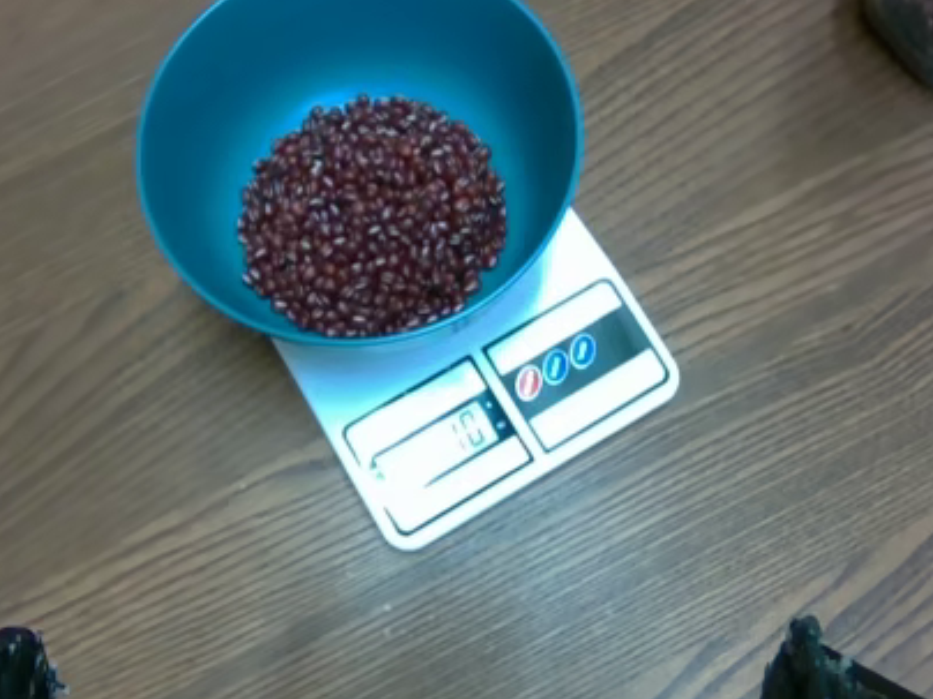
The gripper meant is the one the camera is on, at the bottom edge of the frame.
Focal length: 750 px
How should I move — left/right, up/down — so the gripper aims at the bowl at (282, 51)? 5.8cm left; 6.9cm up
Would you say the white scale at (456, 409) is less than 50cm from the gripper's fingertips? yes
What is the forward (approach-axis) distance from the jaw tips to the bowl at (282, 51)? approx. 29.1cm
